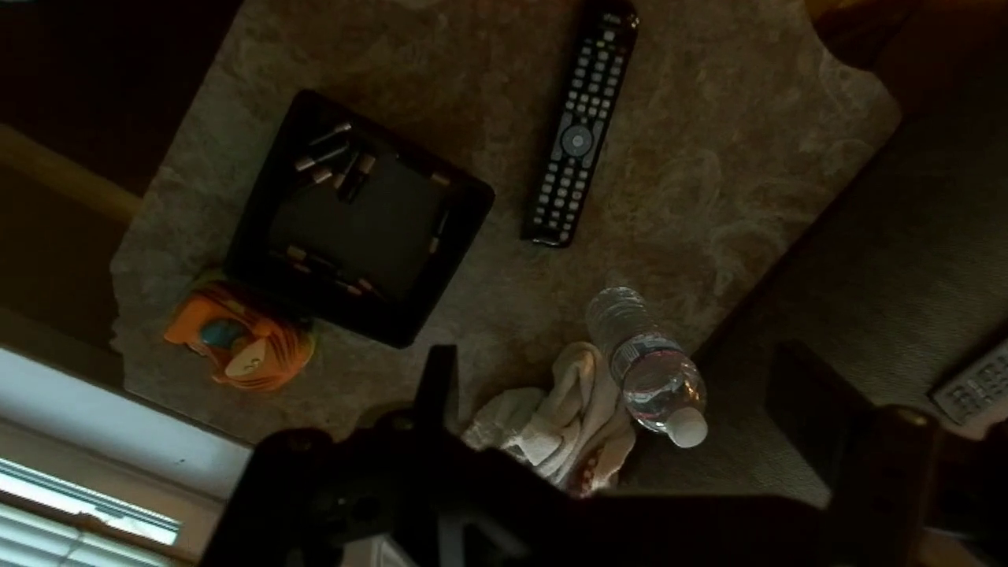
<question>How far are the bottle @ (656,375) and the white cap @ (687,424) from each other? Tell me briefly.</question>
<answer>The distance from the bottle @ (656,375) to the white cap @ (687,424) is 4.7 cm.</answer>
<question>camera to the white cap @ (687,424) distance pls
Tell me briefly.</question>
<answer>The white cap @ (687,424) is at a depth of 41.3 cm.</answer>
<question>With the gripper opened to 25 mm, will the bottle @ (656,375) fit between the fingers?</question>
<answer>no</answer>
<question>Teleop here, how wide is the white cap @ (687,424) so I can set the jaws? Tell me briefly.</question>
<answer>The estimated width of the white cap @ (687,424) is 2.8 cm.</answer>
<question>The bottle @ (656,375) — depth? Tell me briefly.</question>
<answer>In camera coordinates, the bottle @ (656,375) has a depth of 44.7 cm.</answer>
